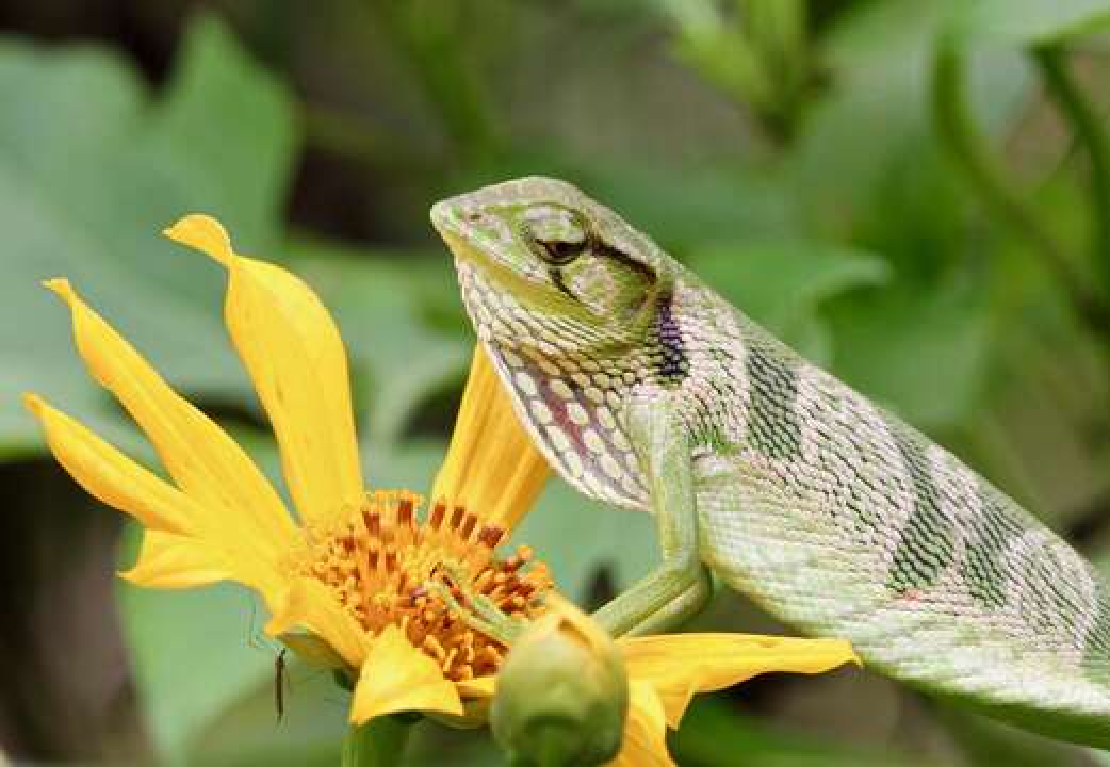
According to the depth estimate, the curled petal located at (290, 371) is 35.6 cm from the camera.
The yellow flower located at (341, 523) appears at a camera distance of 35.4 cm.
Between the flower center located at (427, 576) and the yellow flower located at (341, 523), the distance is 1.6 cm.
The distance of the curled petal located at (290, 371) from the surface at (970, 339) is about 18.5 cm.
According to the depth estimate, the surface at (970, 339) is 51.1 cm from the camera.
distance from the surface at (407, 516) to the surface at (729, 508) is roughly 3.9 cm
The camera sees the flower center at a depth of 34.4 cm.
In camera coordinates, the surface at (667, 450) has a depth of 34.3 cm.
